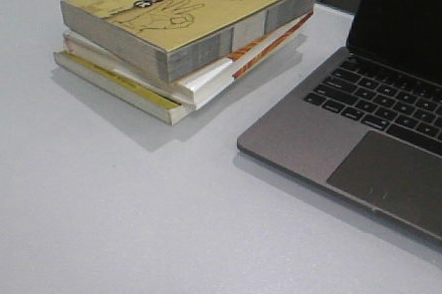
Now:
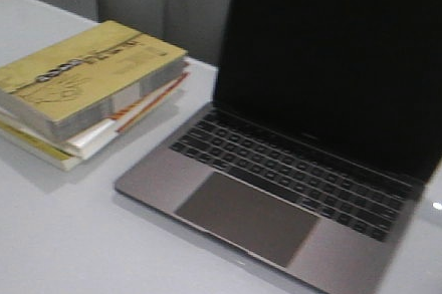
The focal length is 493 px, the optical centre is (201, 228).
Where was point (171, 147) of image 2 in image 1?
[305, 98]
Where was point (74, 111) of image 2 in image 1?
[192, 40]
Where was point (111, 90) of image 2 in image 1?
[233, 18]
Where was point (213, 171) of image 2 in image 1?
[368, 129]
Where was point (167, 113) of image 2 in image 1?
[289, 60]
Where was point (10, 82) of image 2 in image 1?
[102, 7]
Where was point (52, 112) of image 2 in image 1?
[162, 41]
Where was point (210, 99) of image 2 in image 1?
[344, 44]
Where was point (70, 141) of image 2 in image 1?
[181, 83]
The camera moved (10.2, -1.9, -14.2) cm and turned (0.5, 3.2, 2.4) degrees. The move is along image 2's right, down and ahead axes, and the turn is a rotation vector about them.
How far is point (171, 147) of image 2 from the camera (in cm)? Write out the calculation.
In image 1: (305, 98)
Lens distortion: small
Corrected for the turn = (305, 98) rotated by (-0.5, -3.2, -2.4) degrees = (271, 100)
Disparity in x = 271 - 171 = 100 px
Pixels from centre = 271 - 201 = 70 px
Depth = (focal length * move right - pixels from centre * move ahead) / disparity = (493 * 10.2 - 70 * (-14.2)) / 100 = (5028.6 - (-994)) / 100 = 6022.6 / 100 = 60.2 cm
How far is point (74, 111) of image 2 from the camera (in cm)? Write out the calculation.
In image 1: (192, 40)
Lens distortion: small
Corrected for the turn = (192, 40) rotated by (-0.5, -3.2, -2.4) degrees = (157, 45)
Disparity in x = 157 - 74 = 83 px
Pixels from centre = 157 - 201 = -44 px
Depth = (focal length * move right - pixels from centre * move ahead) / disparity = (493 * 10.2 - (-44) * (-14.2)) / 83 = (5028.6 - 624.8) / 83 = 4403.8 / 83 = 53.1 cm
